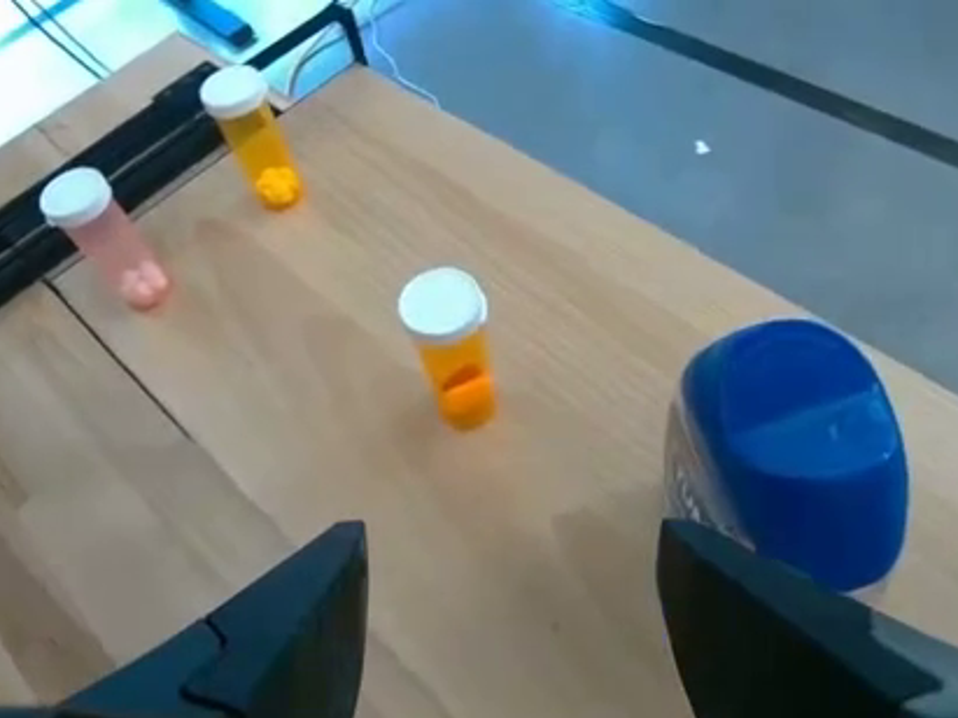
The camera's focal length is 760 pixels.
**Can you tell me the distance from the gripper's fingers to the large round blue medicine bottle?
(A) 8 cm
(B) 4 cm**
A

